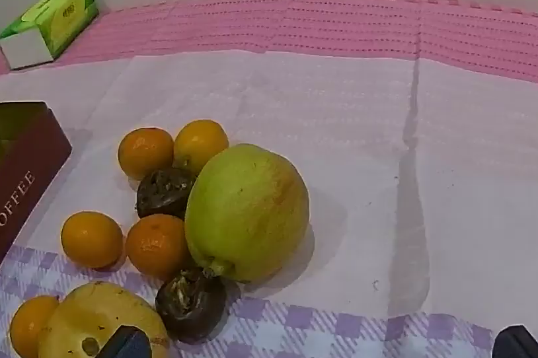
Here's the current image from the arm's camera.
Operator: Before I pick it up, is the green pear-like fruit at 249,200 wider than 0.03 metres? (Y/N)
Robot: Y
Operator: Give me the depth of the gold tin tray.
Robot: 0.249 metres
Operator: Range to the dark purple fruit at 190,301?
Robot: 0.191 metres
